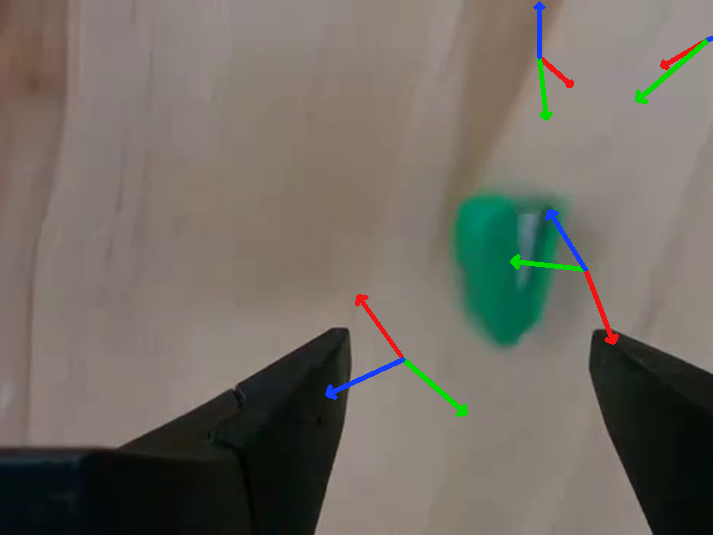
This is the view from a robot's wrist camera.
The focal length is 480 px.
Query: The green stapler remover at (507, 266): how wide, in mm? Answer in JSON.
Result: {"value_mm": 25}
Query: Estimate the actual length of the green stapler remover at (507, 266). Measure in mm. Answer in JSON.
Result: {"value_mm": 41}
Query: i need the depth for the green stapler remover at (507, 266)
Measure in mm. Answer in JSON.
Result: {"value_mm": 126}
